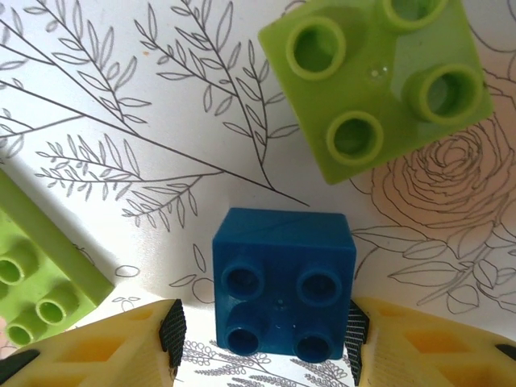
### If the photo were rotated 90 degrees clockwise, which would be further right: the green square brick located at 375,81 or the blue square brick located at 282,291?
The green square brick

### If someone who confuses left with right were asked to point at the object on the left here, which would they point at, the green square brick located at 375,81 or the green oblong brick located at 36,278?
The green square brick

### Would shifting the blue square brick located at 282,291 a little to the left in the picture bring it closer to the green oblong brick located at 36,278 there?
Yes

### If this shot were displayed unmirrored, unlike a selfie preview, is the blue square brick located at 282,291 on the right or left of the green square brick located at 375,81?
Left

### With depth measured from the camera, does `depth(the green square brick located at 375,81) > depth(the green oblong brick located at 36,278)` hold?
No

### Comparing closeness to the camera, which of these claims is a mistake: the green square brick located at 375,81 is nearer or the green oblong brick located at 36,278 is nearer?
The green oblong brick is nearer

